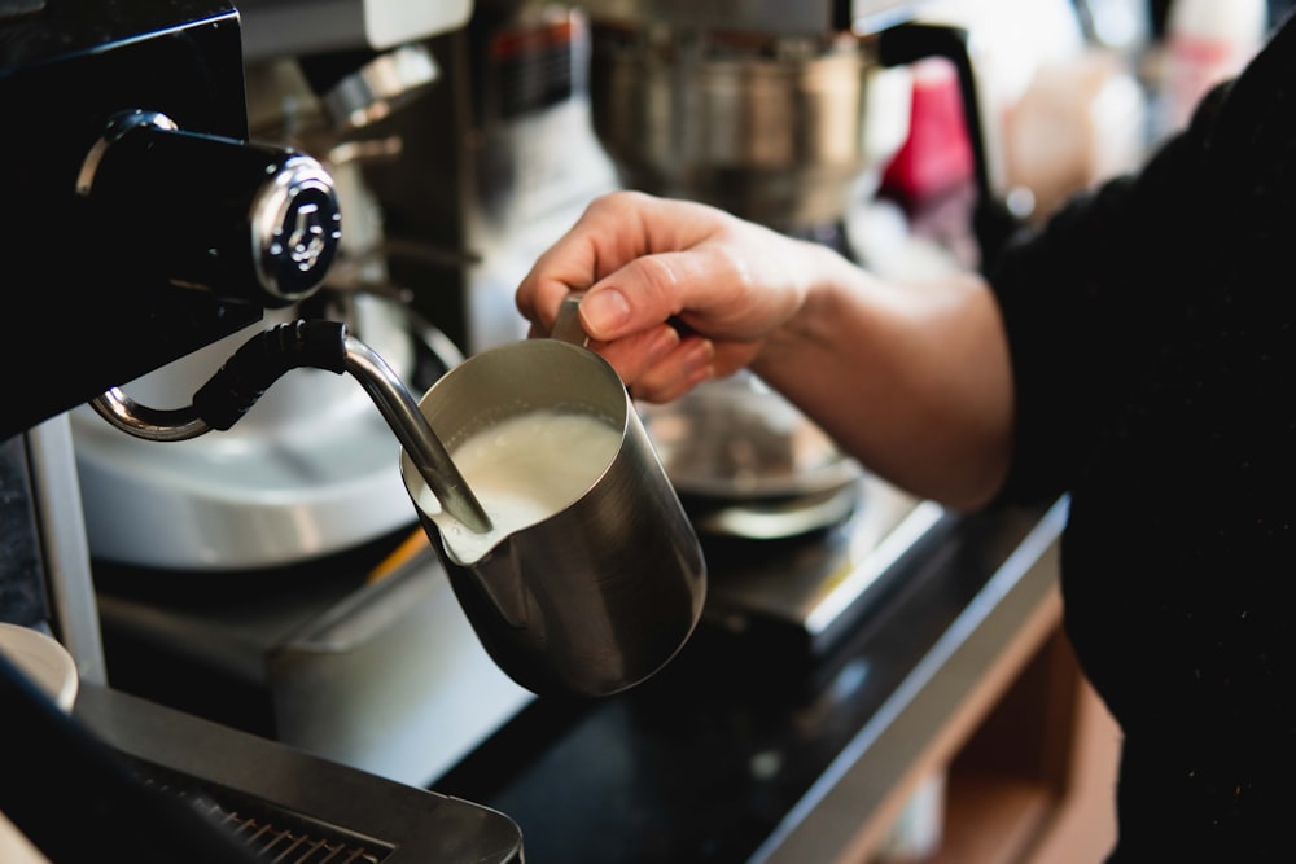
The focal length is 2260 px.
Along the camera's viewing axis, the machine dial is 67.4 centimeters out.
The real-world length of the stainless steel container at (745,117) comes to approximately 17.4 centimeters.
Edge to edge, the machine dial spans 4.7 centimeters.
